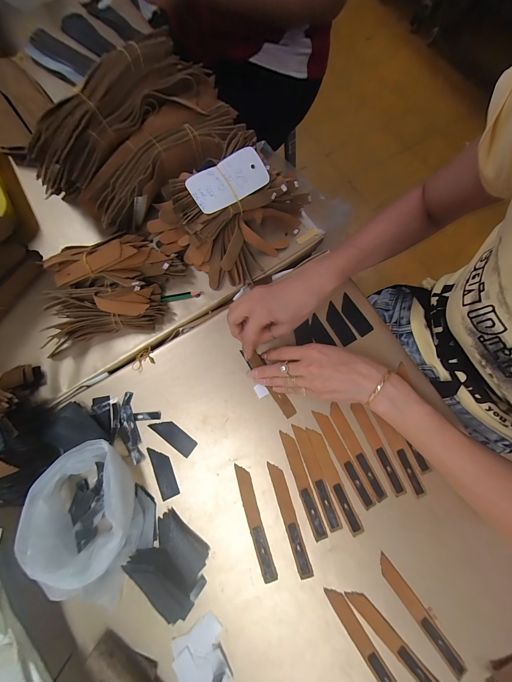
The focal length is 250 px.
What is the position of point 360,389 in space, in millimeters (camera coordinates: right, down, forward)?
(118, 55, 278)

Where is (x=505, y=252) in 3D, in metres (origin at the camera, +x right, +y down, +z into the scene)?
(0.200, -0.071, 0.198)

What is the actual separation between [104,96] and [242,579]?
608 millimetres

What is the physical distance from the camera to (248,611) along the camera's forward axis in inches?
11.08

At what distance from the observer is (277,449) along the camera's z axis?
1.046 ft

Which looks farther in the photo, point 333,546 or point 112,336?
point 112,336

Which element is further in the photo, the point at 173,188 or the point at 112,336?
the point at 112,336

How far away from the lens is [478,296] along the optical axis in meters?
0.220

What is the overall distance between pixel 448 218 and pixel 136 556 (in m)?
0.553

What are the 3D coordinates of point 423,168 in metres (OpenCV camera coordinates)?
(0.903, -0.932, 1.335)

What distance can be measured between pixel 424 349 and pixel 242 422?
11.27 inches

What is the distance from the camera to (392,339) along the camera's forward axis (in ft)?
1.140

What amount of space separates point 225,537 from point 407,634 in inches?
8.78

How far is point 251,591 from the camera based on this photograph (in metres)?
0.282

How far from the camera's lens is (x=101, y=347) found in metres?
0.346

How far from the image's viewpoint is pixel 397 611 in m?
0.279

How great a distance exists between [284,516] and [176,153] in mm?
519

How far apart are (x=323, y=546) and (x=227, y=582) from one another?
119 mm

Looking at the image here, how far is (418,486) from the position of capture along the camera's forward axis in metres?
0.304

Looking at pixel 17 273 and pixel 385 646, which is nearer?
pixel 385 646

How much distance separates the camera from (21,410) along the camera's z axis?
286 millimetres
